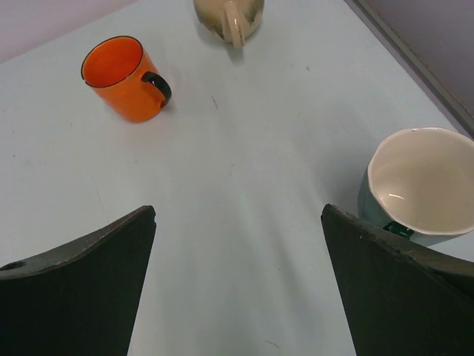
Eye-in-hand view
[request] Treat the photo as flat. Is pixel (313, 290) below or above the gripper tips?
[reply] below
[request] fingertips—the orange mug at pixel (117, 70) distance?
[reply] 36.2 cm
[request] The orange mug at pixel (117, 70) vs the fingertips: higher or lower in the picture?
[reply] higher
